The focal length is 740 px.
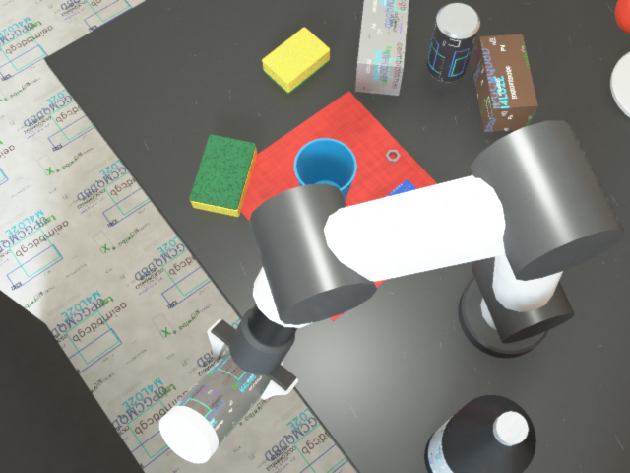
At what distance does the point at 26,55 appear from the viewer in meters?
2.294

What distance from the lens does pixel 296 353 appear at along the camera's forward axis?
103.7cm

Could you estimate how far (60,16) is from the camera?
7.703ft

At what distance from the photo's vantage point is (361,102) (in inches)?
46.68

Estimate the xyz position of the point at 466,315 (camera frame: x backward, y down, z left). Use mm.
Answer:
(-1018, 110, -209)

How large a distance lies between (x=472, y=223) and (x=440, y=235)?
1.19 inches

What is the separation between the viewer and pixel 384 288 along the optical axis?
1.071 meters

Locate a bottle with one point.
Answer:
(212, 410)

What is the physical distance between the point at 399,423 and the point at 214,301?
42.33 inches

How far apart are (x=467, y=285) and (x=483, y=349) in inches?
3.62

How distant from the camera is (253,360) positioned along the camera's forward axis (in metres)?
0.803

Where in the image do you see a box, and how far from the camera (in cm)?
[503,83], 111.5 cm

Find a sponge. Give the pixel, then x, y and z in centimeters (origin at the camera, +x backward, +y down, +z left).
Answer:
(223, 175), at (-110.4, -9.0, 13.4)

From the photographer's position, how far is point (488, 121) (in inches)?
44.64

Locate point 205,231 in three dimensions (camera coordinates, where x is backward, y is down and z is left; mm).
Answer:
(-1107, -8, 162)

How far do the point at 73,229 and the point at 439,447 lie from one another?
4.909ft

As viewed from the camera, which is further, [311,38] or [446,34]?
[311,38]

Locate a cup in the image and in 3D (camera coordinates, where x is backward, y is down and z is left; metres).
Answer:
[326, 165], at (-1.091, -0.105, -0.017)

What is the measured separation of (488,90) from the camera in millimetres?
1118

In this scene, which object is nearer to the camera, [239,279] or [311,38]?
[239,279]
